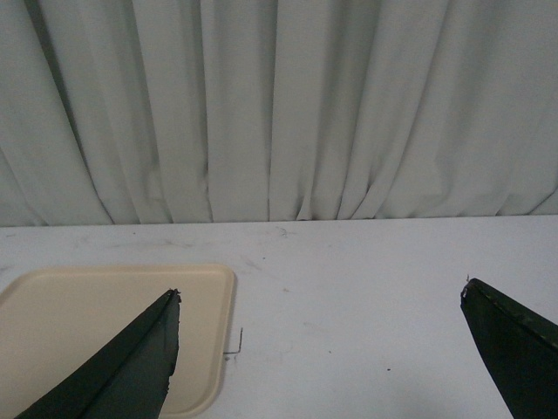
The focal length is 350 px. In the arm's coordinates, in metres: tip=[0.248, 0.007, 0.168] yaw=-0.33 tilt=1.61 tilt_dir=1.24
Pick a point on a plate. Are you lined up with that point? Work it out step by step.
Plate: at (97, 323)
Going straight down, the gripper lands: below the image
Offset right in the image ≈ -0.235 m
Offset up in the image ≈ 0.231 m
Image right, in the arm's axes = (cos(yaw), sin(yaw)) = (cos(-0.33), sin(-0.33)) = (0.946, -0.324)
Image up, in the arm's axes = (-sin(yaw), cos(yaw)) = (0.324, 0.946)
Move = offset right · image right + offset up · image up = -0.235 · (0.946, -0.324) + 0.231 · (0.324, 0.946) = (-0.147, 0.295) m
New position = tip + move = (0.248, 0.007) + (-0.147, 0.295) = (0.101, 0.302) m
Distance to move = √((-0.147)² + 0.295²) = 0.330 m
Lined up (within 0.02 m)? 0.330 ≥ 0.02, so no
